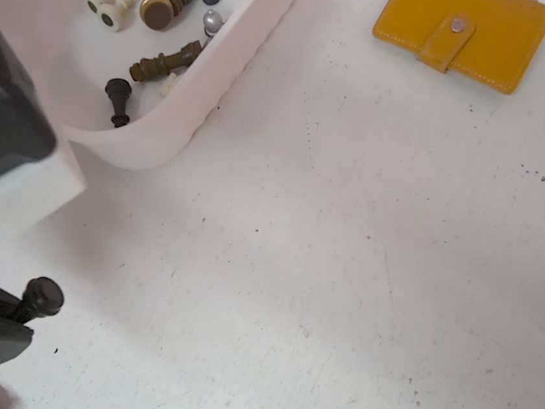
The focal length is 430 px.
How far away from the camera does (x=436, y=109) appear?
0.305 metres

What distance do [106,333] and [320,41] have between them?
246 mm

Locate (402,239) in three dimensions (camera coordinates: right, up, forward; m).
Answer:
(0.082, -0.021, 0.274)

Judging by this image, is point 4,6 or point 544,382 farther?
point 4,6

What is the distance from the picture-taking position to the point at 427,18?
313mm

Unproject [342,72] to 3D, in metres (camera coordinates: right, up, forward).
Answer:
(0.051, 0.091, 0.322)

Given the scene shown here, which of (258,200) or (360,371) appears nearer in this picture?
(360,371)

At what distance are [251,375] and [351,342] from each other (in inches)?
2.41

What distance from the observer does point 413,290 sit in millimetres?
262

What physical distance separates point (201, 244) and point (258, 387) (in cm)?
8.9

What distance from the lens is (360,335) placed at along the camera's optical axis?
0.256 metres

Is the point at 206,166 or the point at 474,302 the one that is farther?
the point at 206,166

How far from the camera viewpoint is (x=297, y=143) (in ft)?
0.996

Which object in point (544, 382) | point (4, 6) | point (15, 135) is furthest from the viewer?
point (4, 6)

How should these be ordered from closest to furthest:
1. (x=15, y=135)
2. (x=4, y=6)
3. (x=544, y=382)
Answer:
(x=15, y=135)
(x=544, y=382)
(x=4, y=6)

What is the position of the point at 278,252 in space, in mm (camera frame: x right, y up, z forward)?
(3, -29, 277)

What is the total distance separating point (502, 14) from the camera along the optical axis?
12.11 inches

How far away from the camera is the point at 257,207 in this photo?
289 millimetres

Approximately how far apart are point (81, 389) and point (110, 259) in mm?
75

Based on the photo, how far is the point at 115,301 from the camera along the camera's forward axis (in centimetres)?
27.3

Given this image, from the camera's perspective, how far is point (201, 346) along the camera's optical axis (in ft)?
0.853

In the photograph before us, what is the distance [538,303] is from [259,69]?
0.235m

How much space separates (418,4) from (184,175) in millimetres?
206
